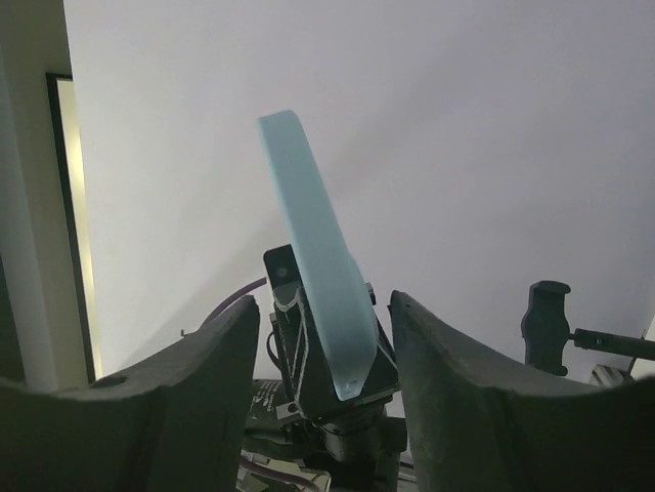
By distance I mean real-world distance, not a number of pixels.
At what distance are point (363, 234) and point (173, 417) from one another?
1.859ft

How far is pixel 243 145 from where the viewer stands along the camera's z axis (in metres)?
0.63

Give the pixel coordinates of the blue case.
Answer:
(312,267)

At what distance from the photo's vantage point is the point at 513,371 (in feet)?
0.24

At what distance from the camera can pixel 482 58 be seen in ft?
1.66

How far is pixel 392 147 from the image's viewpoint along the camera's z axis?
22.42 inches

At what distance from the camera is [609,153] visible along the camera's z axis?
19.72 inches

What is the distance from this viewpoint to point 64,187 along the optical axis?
2.02 m

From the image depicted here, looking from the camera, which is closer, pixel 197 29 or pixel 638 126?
pixel 638 126

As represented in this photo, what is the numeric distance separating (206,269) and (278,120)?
2.143 ft

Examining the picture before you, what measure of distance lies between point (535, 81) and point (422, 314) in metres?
0.51

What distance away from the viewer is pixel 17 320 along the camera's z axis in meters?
2.05

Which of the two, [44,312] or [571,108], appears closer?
[571,108]

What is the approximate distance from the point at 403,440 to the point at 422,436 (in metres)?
0.29

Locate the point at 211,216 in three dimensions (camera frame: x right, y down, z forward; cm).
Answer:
(-20.2, -6.0, 68.6)

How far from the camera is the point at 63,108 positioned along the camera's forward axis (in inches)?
76.44

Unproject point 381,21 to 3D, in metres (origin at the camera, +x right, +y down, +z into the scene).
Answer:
(0.069, -0.303, 0.521)

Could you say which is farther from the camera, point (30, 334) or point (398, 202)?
point (30, 334)
